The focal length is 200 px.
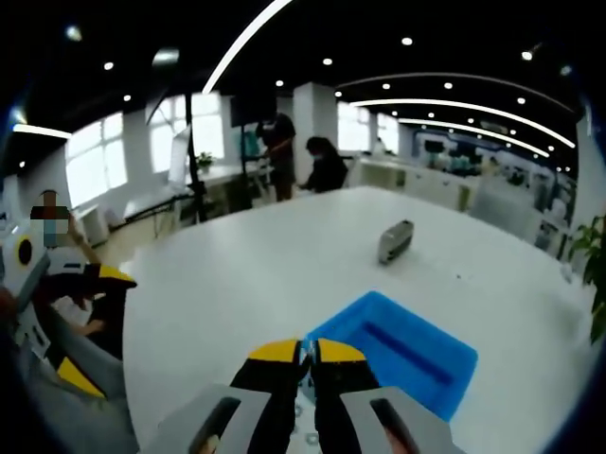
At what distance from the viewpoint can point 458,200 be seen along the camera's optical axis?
72.80 inches

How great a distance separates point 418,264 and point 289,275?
0.276 meters

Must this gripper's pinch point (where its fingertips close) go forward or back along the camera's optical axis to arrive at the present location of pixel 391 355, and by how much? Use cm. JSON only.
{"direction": "forward", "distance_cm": 7.8}

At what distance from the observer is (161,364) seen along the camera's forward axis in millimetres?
177

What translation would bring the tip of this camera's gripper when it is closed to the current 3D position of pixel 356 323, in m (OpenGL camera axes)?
(0.059, -0.044, -0.104)

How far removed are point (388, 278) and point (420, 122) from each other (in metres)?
6.086

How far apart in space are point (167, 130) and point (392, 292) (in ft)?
13.070

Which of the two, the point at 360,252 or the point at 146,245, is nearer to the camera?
the point at 360,252

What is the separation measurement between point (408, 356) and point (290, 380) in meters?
0.210

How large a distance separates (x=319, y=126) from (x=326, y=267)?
11.540 feet

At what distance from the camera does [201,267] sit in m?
0.394

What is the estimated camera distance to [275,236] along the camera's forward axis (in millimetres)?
520

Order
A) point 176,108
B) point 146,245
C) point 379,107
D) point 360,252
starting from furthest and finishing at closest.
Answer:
point 379,107 > point 176,108 > point 146,245 > point 360,252

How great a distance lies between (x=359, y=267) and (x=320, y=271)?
0.080 meters

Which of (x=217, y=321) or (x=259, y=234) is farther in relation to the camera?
(x=259, y=234)

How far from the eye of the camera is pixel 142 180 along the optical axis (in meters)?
2.568

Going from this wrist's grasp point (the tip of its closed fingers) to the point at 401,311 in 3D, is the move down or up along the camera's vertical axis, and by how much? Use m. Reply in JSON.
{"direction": "down", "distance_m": 0.030}

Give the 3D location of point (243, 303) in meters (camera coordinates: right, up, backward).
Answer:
(-0.102, -0.105, -0.303)

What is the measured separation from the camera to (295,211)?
69.1 cm

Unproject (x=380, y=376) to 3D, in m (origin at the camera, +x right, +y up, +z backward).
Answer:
(0.086, -0.160, -0.180)

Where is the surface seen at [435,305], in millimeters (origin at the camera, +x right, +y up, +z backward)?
(217, -113, -272)

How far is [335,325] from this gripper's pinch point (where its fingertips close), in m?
0.088

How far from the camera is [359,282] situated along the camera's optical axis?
346 mm

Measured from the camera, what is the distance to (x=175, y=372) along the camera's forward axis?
17.4 centimetres

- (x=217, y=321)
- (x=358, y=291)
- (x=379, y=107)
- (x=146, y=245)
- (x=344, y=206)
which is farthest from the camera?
(x=379, y=107)

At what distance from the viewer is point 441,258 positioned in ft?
1.300

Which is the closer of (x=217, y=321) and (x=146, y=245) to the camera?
(x=217, y=321)
